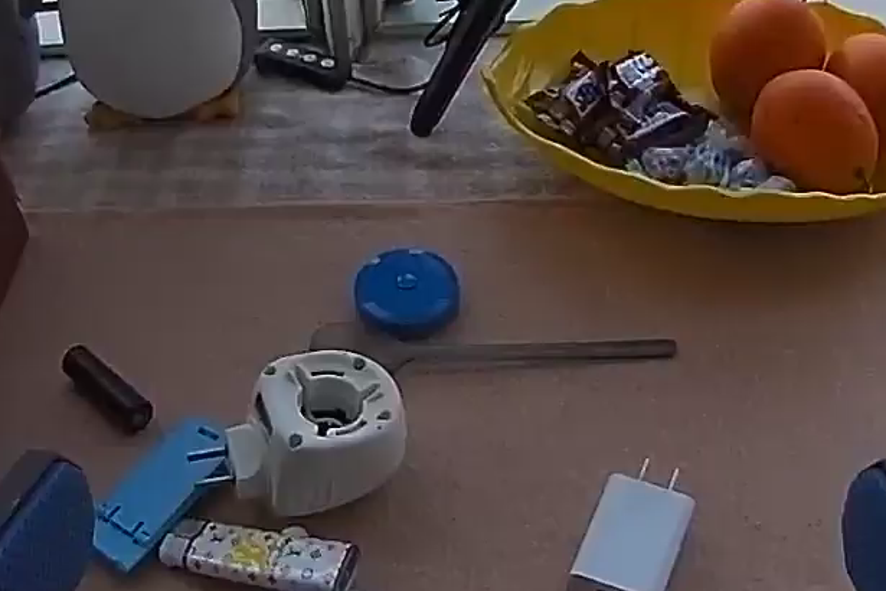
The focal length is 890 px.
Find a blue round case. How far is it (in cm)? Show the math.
Location: (406, 289)
Opposite edges: (352, 294), (461, 294)
Apparent size = 461 - 352 = 109 px
Physical size ≈ 5.1 cm
Distance = focal length · physical size / apparent size = 890 · 5.1 / 109 = 41.6 cm
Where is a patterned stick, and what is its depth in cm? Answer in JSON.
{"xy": [258, 558], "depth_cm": 30.3}
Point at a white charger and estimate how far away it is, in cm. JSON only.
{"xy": [633, 538], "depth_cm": 30.8}
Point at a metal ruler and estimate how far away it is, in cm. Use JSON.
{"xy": [546, 350], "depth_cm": 40.1}
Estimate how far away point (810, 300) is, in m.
0.424
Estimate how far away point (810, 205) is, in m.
0.413
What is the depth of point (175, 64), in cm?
51.7
